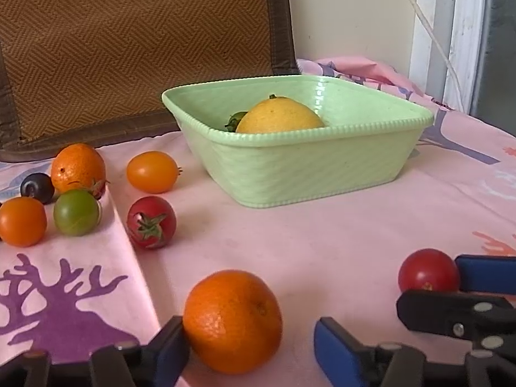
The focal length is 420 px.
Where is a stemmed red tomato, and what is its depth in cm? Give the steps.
Location: (151, 222)
Opposite edges: (151, 196), (151, 250)
Apparent span = 250 - 196 = 54 px
Actual span ≈ 2.9 cm
Depth = focal length * actual span / apparent span = 420 * 2.9 / 54 = 22.6 cm
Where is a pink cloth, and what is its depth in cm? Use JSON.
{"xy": [302, 249], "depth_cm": 22.5}
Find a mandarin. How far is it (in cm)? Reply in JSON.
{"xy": [77, 168], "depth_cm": 25.6}
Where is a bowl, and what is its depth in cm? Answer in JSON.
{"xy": [305, 170], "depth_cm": 24.9}
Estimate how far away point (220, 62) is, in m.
0.489
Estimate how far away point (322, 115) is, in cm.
38.9
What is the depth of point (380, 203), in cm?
26.9
